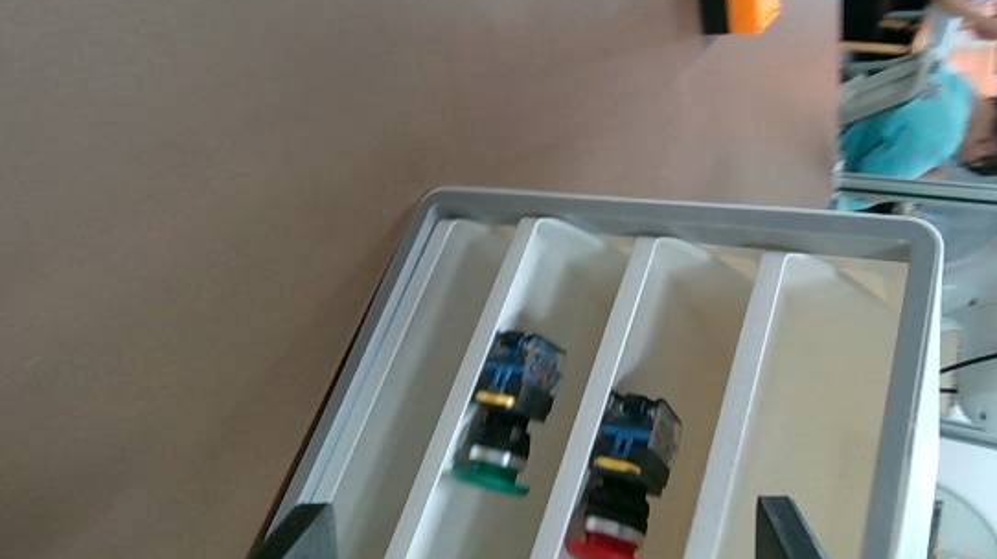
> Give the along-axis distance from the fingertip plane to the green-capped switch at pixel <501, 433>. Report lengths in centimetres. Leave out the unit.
17.8
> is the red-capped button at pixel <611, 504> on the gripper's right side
Yes
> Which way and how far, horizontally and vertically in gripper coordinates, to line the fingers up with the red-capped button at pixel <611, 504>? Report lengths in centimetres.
right 1.8, then down 6.8
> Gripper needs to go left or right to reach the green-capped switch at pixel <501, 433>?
left
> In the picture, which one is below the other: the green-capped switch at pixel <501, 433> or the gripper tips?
The gripper tips
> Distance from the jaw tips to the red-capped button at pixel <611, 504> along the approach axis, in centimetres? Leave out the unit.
15.2
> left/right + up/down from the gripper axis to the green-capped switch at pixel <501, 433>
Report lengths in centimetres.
left 3.5, then down 4.4
